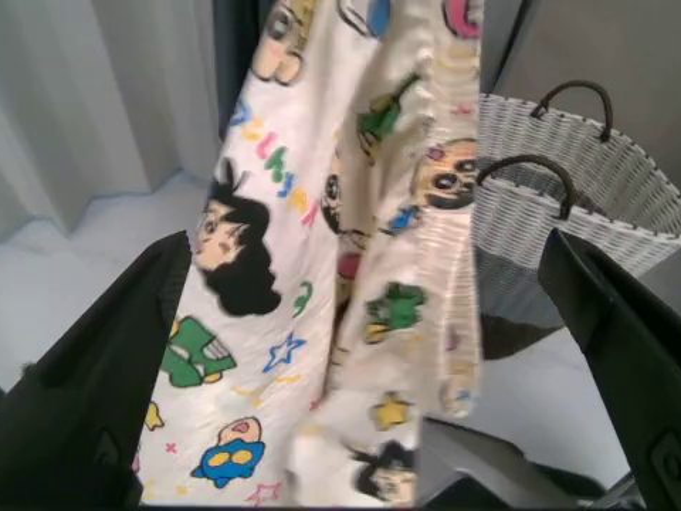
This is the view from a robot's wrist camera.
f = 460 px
Give me the range from the camera to the spot at pixel (566,374). Answer in inches. Answer: 40.5
Give me the range from the camera to the spot at pixel (31,172). Answer in inches. Answer: 40.8
Give me the range from the camera to the spot at pixel (565,144). Answer in inches. Answer: 36.6
Give me the range from the camera to the spot at pixel (612,240). Answer in inches. Answer: 27.4
Give me the range from the camera to the spot at pixel (661,51). Answer in inches. Answer: 49.1
Give me the range from the camera to the spot at pixel (185,168). Answer in inches. Answer: 52.1
Straight-line distance, the spot at pixel (612,240) to the spot at pixel (511,77)? Answer in inches. Answer: 42.5
Tell me how far into the scene the spot at pixel (511,77) sits, measured from the camera. Answer in inches. Answer: 62.5
